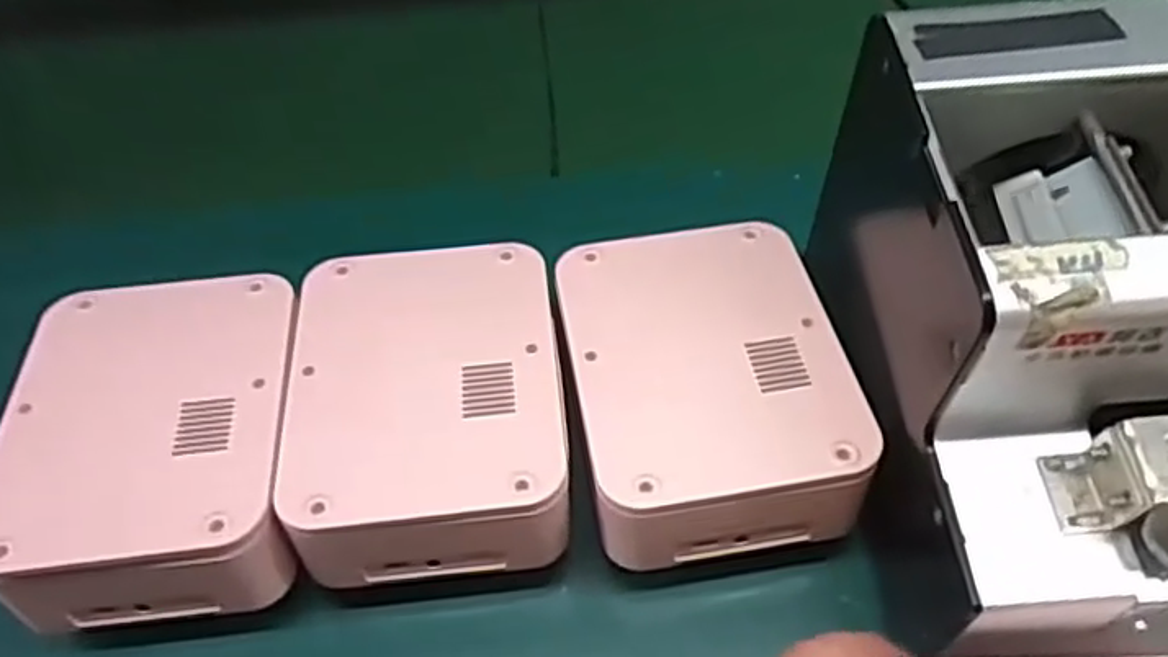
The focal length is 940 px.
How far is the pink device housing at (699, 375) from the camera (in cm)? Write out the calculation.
Edges: (696, 228), (755, 550)
Physical size ~ 12.5 cm
Apparent size = sqrt((755 - 696)**2 + (550 - 228)**2) = 327 px
Depth = focal length * physical size / apparent size = 940 * 12.5 / 327 = 35.9 cm
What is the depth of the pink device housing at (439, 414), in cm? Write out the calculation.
Edges: (419, 250), (419, 579)
Physical size ~ 12.5 cm
Apparent size = 579 - 250 = 329 px
Depth = focal length * physical size / apparent size = 940 * 12.5 / 329 = 35.7 cm
